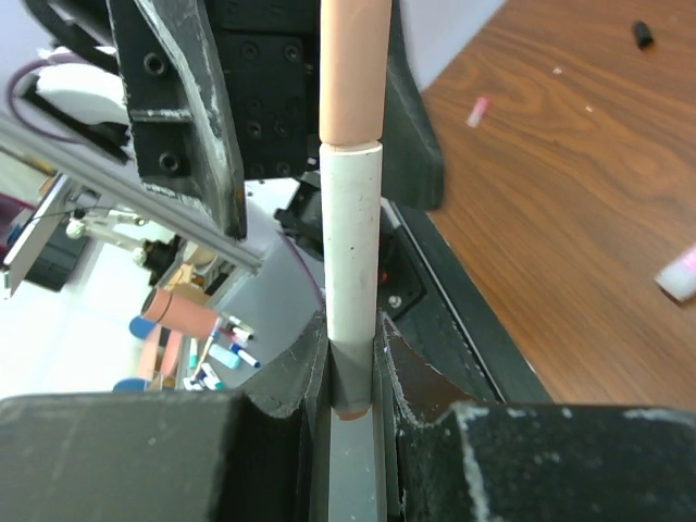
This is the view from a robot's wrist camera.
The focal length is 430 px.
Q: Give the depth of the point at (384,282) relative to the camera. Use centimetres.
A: ~52.0 centimetres
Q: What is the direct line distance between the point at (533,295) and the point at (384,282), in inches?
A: ~7.5 inches
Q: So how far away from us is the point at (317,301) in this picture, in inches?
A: ~24.5 inches
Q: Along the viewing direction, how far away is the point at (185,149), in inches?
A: ~5.6 inches
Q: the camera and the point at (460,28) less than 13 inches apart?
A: no
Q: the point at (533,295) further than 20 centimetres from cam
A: yes
